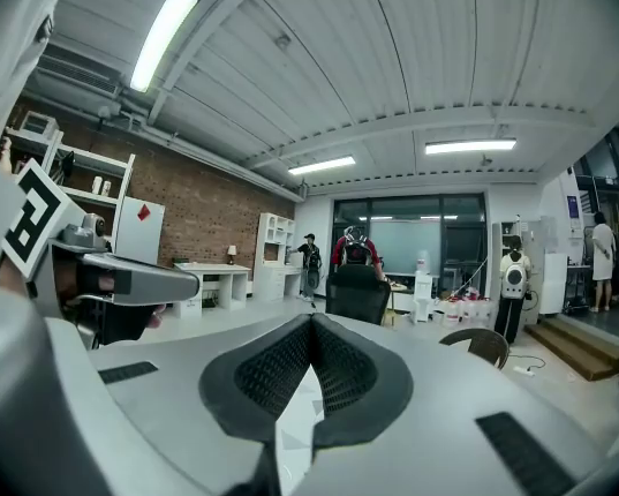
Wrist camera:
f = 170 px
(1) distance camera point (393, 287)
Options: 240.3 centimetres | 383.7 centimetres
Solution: 240.3 centimetres
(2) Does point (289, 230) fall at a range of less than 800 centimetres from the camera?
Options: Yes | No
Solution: Yes
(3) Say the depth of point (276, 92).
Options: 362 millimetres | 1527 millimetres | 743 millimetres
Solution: 1527 millimetres
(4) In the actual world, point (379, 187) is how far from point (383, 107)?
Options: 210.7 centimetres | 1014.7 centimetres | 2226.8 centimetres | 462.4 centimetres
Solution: 210.7 centimetres
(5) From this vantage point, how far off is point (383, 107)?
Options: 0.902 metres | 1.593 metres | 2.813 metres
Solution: 1.593 metres
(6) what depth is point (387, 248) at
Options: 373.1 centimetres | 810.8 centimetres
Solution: 373.1 centimetres
